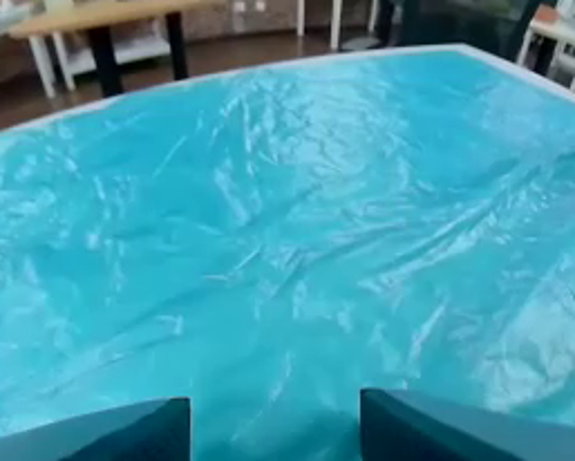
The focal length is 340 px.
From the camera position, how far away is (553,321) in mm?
140

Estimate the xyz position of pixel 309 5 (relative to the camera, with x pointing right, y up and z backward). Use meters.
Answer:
(0.294, 2.710, -3.621)

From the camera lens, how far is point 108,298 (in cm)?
14.0

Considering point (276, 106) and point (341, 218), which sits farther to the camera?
point (276, 106)

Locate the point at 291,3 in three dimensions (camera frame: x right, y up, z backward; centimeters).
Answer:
(7.7, 266.6, -351.7)

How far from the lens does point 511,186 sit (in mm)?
219

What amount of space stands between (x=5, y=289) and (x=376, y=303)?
0.596 feet

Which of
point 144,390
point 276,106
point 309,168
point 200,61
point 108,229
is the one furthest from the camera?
point 200,61

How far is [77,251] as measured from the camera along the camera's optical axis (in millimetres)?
160

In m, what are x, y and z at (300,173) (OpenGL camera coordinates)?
(0.009, 0.037, -0.218)

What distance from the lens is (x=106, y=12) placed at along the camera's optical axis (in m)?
1.013

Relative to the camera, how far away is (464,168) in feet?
0.761

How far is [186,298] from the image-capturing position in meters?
0.144

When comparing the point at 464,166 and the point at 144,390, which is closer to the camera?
the point at 144,390

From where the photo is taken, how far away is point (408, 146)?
0.822 ft

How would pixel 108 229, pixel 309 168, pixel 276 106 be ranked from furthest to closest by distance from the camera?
pixel 276 106 > pixel 309 168 > pixel 108 229

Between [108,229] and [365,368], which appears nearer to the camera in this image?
[365,368]

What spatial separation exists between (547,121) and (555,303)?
0.898 ft

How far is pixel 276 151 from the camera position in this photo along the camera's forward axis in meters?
0.237

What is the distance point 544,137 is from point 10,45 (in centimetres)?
391.3

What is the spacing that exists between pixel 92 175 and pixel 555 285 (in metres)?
0.291

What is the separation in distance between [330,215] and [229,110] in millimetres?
158

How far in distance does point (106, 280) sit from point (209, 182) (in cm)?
8.8
